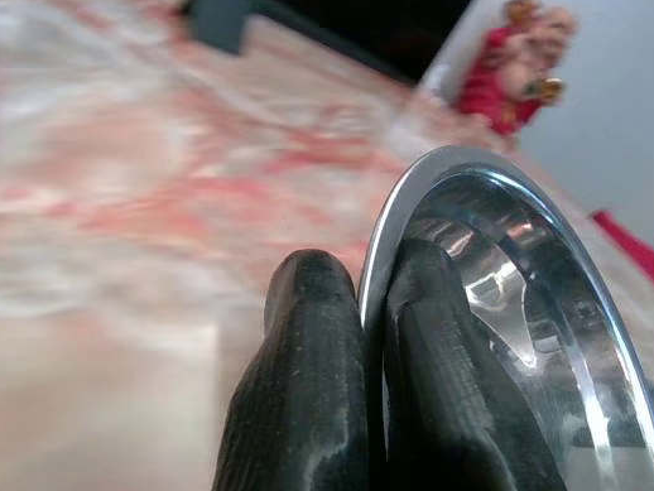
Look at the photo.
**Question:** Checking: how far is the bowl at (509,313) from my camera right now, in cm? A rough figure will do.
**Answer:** 18 cm

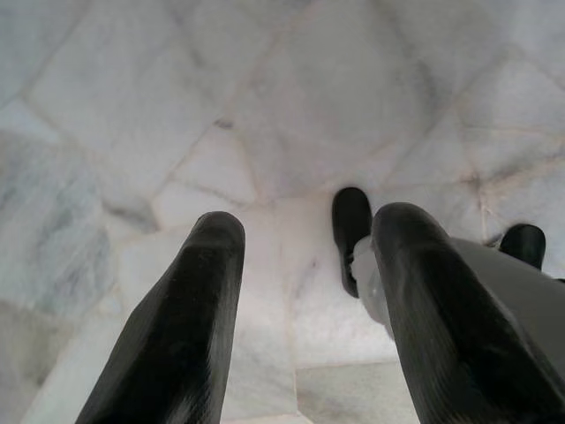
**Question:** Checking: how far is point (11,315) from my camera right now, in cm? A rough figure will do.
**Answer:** 71 cm

